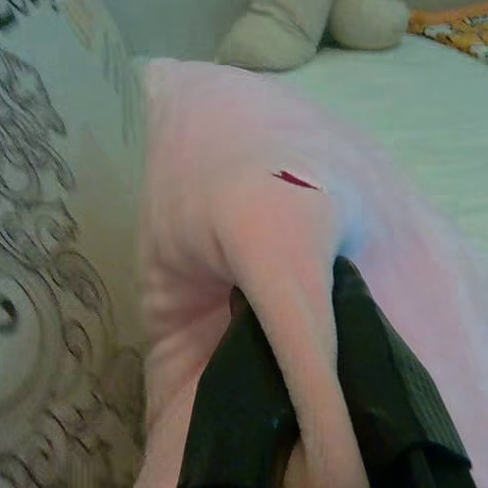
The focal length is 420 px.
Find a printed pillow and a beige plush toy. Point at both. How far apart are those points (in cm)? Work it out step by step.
Printed pillow: at (41, 117), depth ≈ 19.1 cm
Beige plush toy: at (278, 35), depth ≈ 93.8 cm
Gap in the image plane ≈ 43.5 cm
Depth gap = 93.8 - 19.1 = 74.7 cm
Total distance = √(gap in the image plane² + depth gap²) = √(43.5² + 74.7²) = 86.4 cm
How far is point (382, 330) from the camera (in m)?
0.065
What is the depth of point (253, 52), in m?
0.941
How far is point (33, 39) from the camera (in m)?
0.209
